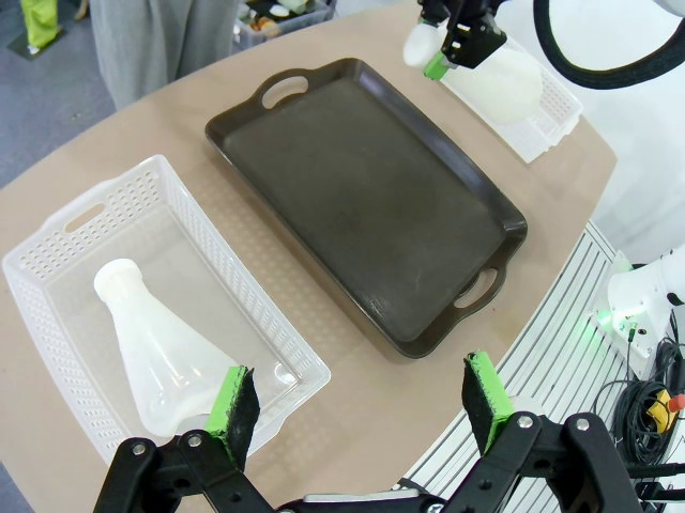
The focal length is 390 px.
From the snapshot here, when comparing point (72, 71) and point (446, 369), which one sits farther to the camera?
point (72, 71)

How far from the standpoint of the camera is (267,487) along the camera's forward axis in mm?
348

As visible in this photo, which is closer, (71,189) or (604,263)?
(71,189)

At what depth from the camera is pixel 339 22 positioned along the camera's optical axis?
2.062ft

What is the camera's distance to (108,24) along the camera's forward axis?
60.5 centimetres

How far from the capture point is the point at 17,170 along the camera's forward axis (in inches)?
49.76

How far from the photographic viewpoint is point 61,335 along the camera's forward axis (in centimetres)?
33.6

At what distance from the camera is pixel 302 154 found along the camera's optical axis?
0.495 m

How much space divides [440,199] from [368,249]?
0.138 metres

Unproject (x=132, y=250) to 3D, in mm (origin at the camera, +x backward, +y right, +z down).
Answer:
(-398, -238, -12)

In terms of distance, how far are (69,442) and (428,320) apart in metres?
0.438

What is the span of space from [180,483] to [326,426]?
32.0 cm

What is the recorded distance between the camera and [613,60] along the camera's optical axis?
98.6 centimetres

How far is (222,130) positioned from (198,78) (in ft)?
0.410

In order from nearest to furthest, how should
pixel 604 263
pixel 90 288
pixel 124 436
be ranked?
pixel 124 436 < pixel 90 288 < pixel 604 263

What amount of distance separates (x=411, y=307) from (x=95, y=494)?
42.2 centimetres

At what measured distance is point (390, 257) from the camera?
47.1 cm

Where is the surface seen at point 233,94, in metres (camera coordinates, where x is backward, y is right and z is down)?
(-0.510, -0.156, -0.241)

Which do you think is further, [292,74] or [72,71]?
[72,71]

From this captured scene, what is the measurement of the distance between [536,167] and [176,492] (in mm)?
694

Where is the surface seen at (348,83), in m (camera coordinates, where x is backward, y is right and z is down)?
(-0.564, 0.010, -0.278)

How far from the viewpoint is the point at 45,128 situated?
1.378 metres

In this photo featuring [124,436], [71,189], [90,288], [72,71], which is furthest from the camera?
[72,71]
